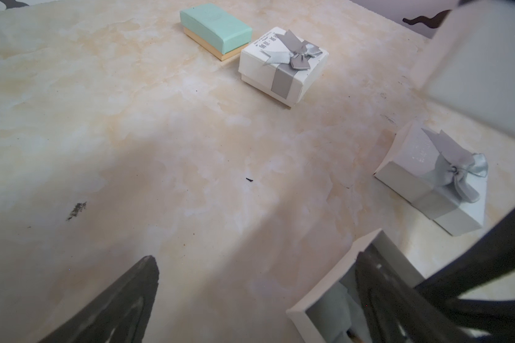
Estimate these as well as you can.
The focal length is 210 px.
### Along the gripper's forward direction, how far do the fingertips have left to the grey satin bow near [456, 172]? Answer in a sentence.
The fingertips would draw level with the grey satin bow near [456, 172] after a forward move of 87 millimeters.

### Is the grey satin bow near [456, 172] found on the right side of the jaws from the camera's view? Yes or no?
Yes

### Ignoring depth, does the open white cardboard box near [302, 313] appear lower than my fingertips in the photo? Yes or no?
Yes.

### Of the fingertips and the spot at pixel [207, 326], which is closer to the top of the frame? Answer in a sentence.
The fingertips are nearer the top of the frame than the spot at pixel [207, 326].

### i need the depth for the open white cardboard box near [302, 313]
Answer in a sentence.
From the viewpoint of this photo, the open white cardboard box near [302, 313] is 113 millimeters away.

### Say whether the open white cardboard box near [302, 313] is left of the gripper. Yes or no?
No

